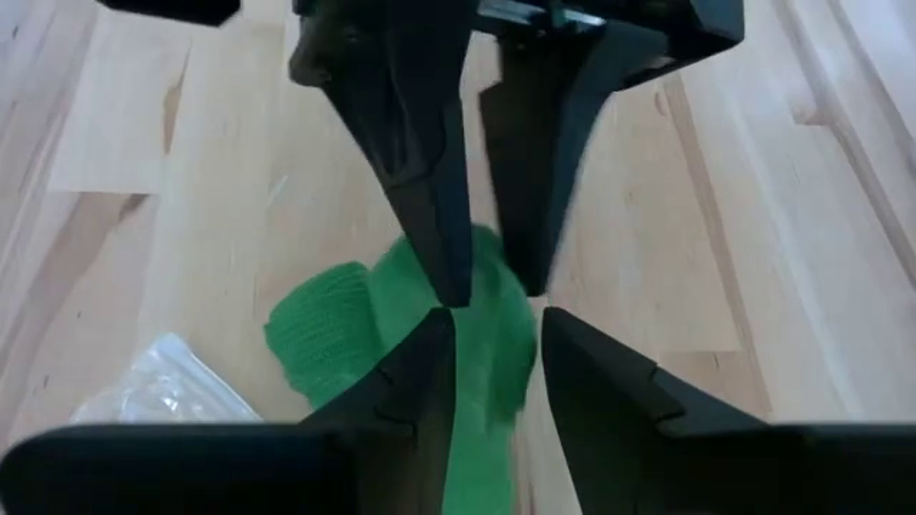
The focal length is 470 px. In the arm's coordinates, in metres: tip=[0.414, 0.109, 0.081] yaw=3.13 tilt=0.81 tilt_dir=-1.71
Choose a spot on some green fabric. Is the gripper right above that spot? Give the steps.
Green fabric: pixel (344, 344)
Spot straight below the gripper: (491, 345)
Error right in the picture ≈ -0.040 m
Error up in the picture ≈ 0.006 m
Picture right, in the arm's axes = (cos(yaw), sin(yaw)) = (cos(3.13), sin(3.13)) = (-1.000, 0.012)
Picture up, in the arm's axes = (-sin(yaw), cos(yaw)) = (-0.012, -1.000)
Move = error right * picture right + error up * picture up = -0.040 * (-1.000, 0.012) + 0.006 * (-0.012, -1.000) = (0.040, -0.006) m
Target = tip + move = (0.414, 0.109) + (0.040, -0.006) = (0.454, 0.103) m
Length of the move = sqrt(0.040^2 + (-0.006)^2) = 0.040 m
Lined up (within 0.02 m)? 0.040 >= 0.02, so no
